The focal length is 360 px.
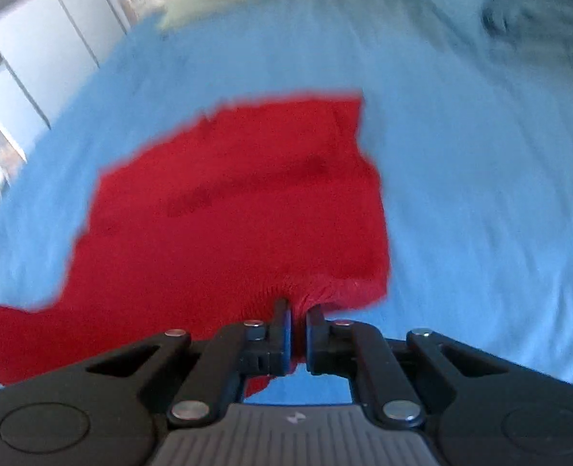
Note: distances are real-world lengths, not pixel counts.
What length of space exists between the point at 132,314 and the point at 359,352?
0.37m

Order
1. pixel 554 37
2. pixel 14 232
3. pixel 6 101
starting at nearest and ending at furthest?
pixel 554 37, pixel 14 232, pixel 6 101

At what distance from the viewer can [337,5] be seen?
80.3 centimetres

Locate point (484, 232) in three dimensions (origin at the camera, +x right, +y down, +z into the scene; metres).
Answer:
(0.193, 0.000, 0.314)

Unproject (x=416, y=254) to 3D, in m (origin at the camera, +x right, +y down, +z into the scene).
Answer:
(0.124, 0.020, 0.327)

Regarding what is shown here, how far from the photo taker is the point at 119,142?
69.0 centimetres

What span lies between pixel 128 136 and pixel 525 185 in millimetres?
714

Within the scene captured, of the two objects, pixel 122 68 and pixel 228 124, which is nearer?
pixel 228 124

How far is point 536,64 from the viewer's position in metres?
0.41

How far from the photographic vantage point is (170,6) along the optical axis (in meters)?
1.15

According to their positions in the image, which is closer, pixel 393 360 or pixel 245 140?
pixel 393 360

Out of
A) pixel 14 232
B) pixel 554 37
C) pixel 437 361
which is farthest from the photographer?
pixel 14 232

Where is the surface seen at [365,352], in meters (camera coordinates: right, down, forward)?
(0.019, 0.028, 0.080)

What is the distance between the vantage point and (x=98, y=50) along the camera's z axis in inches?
57.82

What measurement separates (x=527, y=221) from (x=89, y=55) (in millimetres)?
1848

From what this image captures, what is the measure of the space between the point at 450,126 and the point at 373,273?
23.4 centimetres

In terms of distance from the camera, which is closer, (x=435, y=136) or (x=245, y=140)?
(x=435, y=136)

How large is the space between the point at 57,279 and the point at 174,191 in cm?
24.5

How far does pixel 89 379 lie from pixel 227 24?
1.13 m

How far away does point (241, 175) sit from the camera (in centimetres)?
46.0

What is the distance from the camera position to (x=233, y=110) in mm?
582

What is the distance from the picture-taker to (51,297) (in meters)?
0.47

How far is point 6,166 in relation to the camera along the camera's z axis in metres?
1.01
